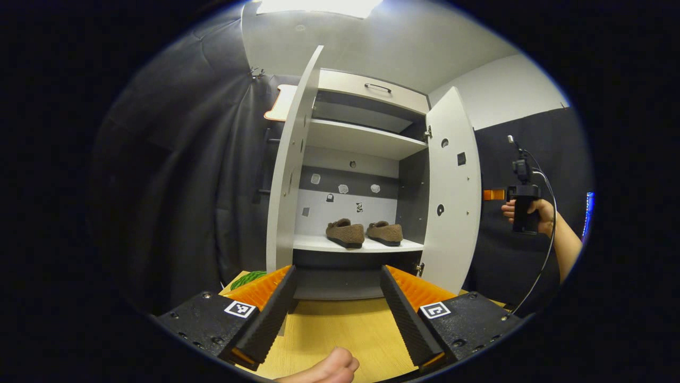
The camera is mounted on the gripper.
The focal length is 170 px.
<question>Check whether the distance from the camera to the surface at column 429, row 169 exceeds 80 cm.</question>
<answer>No</answer>
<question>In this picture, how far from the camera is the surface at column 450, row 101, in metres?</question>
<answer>0.388 m</answer>
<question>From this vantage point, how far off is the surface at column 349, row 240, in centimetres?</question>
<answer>48.3 cm</answer>
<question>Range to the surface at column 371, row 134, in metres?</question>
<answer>0.571 m</answer>
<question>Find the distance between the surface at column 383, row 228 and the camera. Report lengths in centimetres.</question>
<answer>55.9 cm</answer>
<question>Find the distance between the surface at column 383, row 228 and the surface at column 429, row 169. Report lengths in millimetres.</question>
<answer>297 mm</answer>
